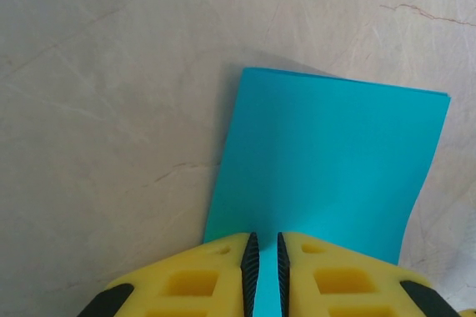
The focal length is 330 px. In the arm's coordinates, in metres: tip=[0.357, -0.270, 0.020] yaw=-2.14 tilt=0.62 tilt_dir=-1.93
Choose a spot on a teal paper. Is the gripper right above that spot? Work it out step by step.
Teal paper: at (327, 158)
Going straight down, the gripper lands at: (260, 244)
Gap right in the picture ≈ 0.024 m
Gap up in the picture ≈ 0.021 m
Picture right, in the arm's axes = (cos(yaw), sin(yaw)) = (cos(-2.14), sin(-2.14)) = (-0.539, -0.842)
Picture up, in the arm's axes = (-sin(yaw), cos(yaw)) = (0.842, -0.539)
Move = gap right × picture right + gap up × picture up = 0.024 × (-0.539, -0.842) + 0.021 × (0.842, -0.539) = (0.005, -0.032) m
New position = tip + move = (0.357, -0.270) + (0.005, -0.032) = (0.362, -0.302) m
Length of the move = √(0.005² + (-0.032)²) = 0.032 m
Lined up (within 0.02 m)? 0.032 ≥ 0.02, so no
